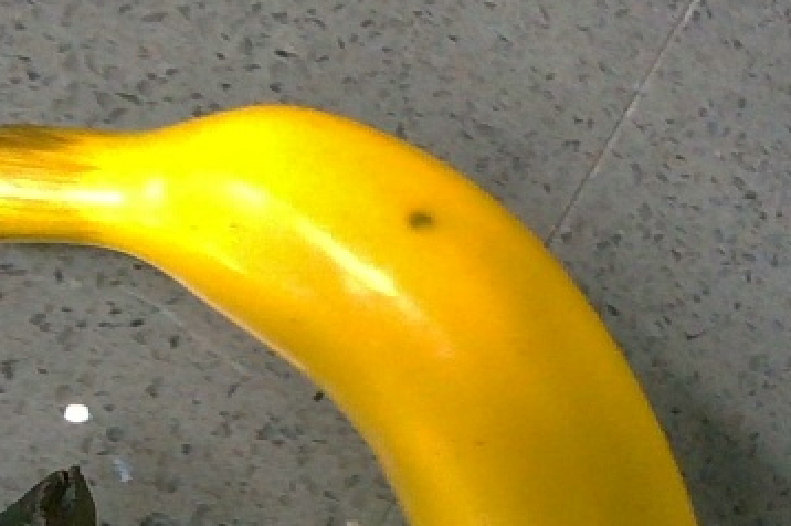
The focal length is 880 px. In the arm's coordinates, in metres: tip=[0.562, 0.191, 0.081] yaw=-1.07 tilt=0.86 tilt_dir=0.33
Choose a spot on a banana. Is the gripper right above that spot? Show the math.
Banana: pixel (524, 412)
Spot straight below the gripper: (391, 496)
Offset right in the picture ≈ 0.015 m
Offset up in the picture ≈ 0.010 m
Picture right, in the arm's axes = (cos(yaw), sin(yaw)) = (cos(-1.07), sin(-1.07)) = (0.480, -0.877)
Picture up, in the arm's axes = (-sin(yaw), cos(yaw)) = (0.877, 0.480)
Move = offset right * picture right + offset up * picture up = 0.015 * (0.480, -0.877) + 0.010 * (0.877, 0.480) = (0.016, -0.008) m
New position = tip + move = (0.562, 0.191) + (0.016, -0.008) = (0.578, 0.183) m
Length of the move = sqrt(0.016^2 + (-0.008)^2) = 0.018 m
Lined up (within 0.02 m)? 0.018 < 0.02, so yes
